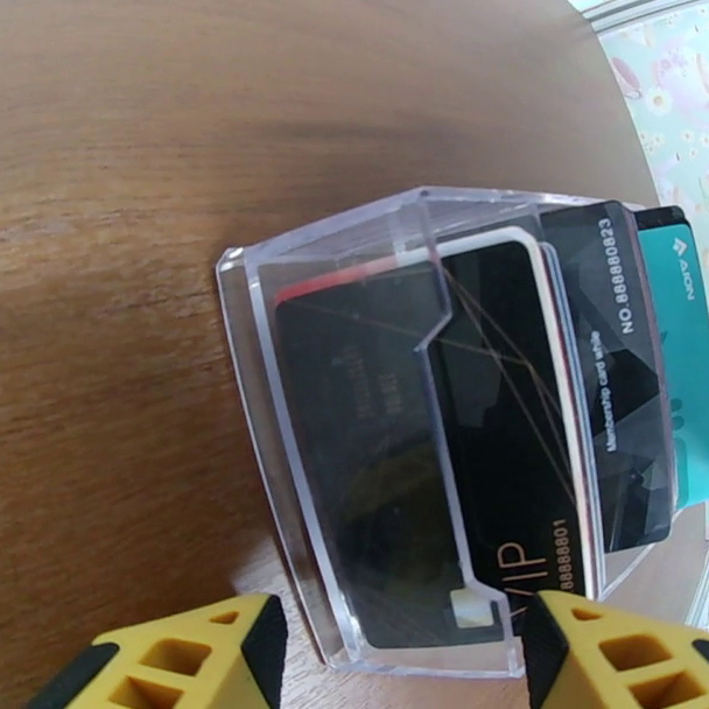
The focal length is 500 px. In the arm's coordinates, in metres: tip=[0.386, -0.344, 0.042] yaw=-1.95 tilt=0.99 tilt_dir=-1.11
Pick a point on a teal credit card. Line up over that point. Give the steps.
Teal credit card: at (665, 234)
Going straight down, the gripper lands at: (421, 608)
Offset right in the image ≈ 0.059 m
Offset up in the image ≈ 0.090 m
Image right, in the arm's axes = (cos(yaw), sin(yaw)) = (cos(-1.95), sin(-1.95)) = (-0.370, -0.929)
Image up, in the arm's axes = (-sin(yaw), cos(yaw)) = (0.929, -0.370)
Move = offset right × image right + offset up × image up = 0.059 × (-0.370, -0.929) + 0.090 × (0.929, -0.370) = (0.062, -0.088) m
New position = tip + move = (0.386, -0.344) + (0.062, -0.088) = (0.448, -0.432) m
Distance to move = √(0.062² + (-0.088)²) = 0.108 m
Already lined up (within 0.02 m)? 0.108 ≥ 0.02, so no
